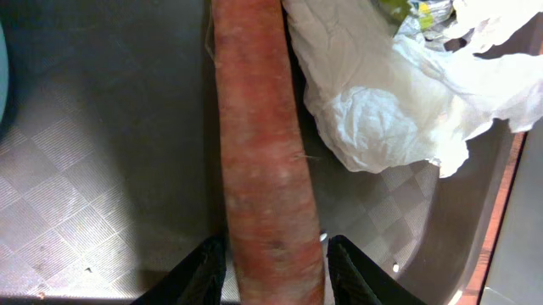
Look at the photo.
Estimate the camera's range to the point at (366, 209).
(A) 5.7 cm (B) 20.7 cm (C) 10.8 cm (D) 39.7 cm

(C) 10.8 cm

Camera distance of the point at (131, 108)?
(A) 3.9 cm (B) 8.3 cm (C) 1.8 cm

(B) 8.3 cm

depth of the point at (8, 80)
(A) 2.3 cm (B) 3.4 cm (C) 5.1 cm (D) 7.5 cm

(D) 7.5 cm

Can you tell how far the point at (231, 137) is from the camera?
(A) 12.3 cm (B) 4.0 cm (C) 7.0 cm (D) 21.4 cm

(C) 7.0 cm

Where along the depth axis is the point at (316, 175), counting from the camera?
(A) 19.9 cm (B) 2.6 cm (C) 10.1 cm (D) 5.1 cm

(C) 10.1 cm

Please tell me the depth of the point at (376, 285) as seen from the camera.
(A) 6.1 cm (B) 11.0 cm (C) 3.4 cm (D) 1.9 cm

(A) 6.1 cm

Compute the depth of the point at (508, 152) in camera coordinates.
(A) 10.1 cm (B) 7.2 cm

(A) 10.1 cm

